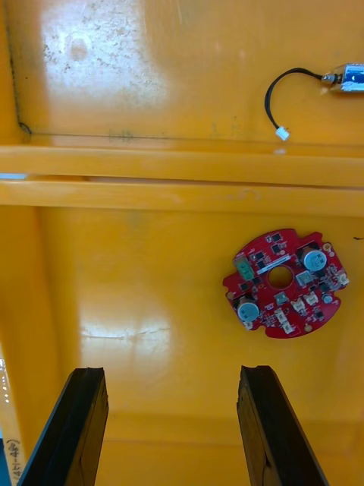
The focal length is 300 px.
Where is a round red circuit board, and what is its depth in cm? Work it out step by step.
Position in the image: (284, 282)
Edges: (234, 310), (337, 258)
Apparent span = √((337 − 234)² + (310 − 258)²) = 115 px
True span ≈ 9.0 cm
Distance from the camera = focal length × true span ÷ apparent span = 300 × 9.0 ÷ 115 = 23.5 cm
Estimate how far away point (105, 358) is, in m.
0.281
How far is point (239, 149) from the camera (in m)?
0.207
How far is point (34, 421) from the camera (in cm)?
25.0
